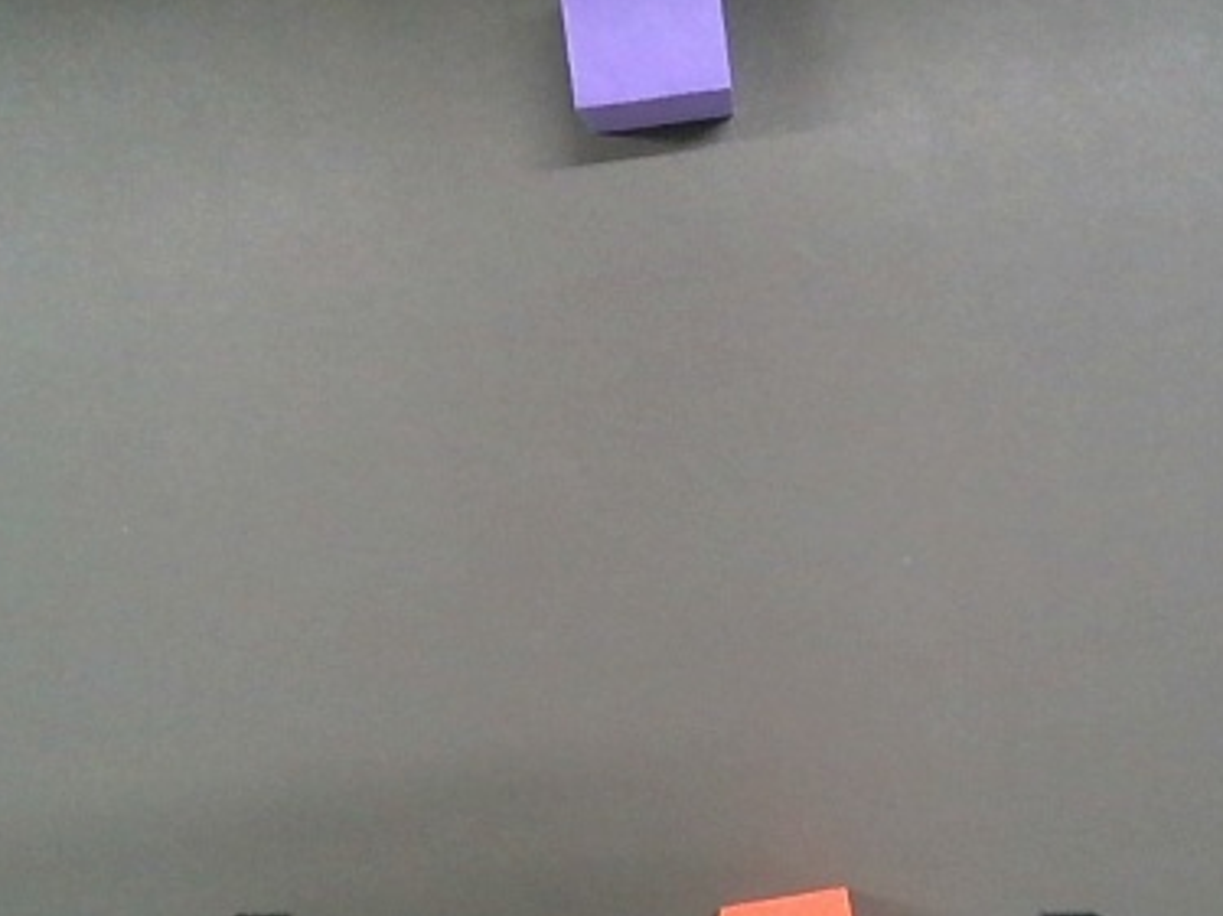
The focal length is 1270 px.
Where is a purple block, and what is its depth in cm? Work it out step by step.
Pixel: (640, 4)
Edges: (569, 44), (721, 22)
Span in pixels = sqrt((721 - 569)**2 + (44 - 22)**2) = 154 px
Actual span ~ 5.9 cm
Distance from the camera = focal length * actual span / span in pixels = 1270 * 5.9 / 154 = 48.7 cm
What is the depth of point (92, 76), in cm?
54.8
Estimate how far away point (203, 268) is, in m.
0.56
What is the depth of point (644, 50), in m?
0.49
